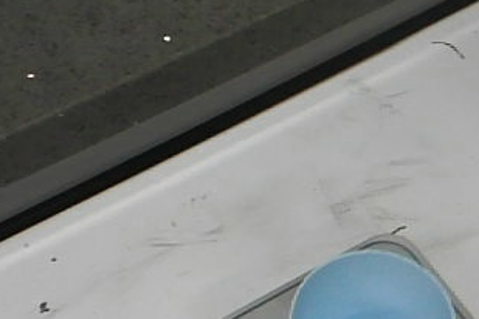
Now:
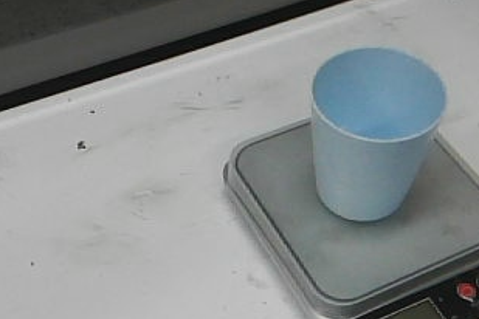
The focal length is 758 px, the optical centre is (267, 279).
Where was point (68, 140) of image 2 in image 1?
[29, 301]
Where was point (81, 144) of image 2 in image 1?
[44, 306]
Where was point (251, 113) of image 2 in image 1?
[234, 246]
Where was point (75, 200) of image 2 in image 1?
out of view
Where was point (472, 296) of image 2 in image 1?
out of view
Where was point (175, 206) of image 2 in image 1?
out of view
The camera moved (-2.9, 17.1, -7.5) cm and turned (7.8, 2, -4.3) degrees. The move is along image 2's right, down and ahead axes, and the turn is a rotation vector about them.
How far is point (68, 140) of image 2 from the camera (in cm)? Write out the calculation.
Match in image 1: (29, 301)
Lens distortion: small
Without the rotation = (29, 301) rotated by (-7.8, -2, 4.3) degrees = (-8, 387)
Disparity in y = 387 - 140 = 247 px
Pixels from centre = 387 - 279 = 108 px
Depth = (focal length × move down - pixels from centre × move ahead) / disparity = (758 × 17.1 - 108 × (-7.5)) / 247 = (12961.8 - (-810)) / 247 = 13771.8 / 247 = 55.8 cm
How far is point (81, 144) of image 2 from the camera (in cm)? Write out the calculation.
Match in image 1: (44, 306)
Lens distortion: small
Without the rotation = (44, 306) rotated by (-7.8, -2, 4.3) degrees = (6, 393)
Disparity in y = 393 - 144 = 249 px
Pixels from centre = 393 - 279 = 114 px
Depth = (focal length × move down - pixels from centre × move ahead) / disparity = (758 × 17.1 - 114 × (-7.5)) / 249 = (12961.8 - (-855)) / 249 = 13816.8 / 249 = 55.5 cm
